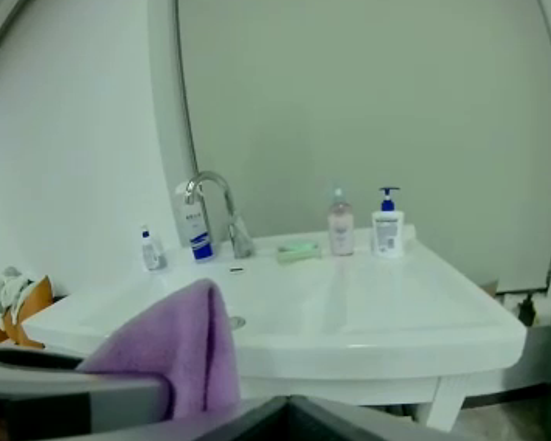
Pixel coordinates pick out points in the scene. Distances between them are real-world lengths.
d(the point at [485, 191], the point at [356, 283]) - 763 mm
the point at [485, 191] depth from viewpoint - 723 mm
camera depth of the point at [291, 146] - 871 mm
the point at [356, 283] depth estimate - 404 mm
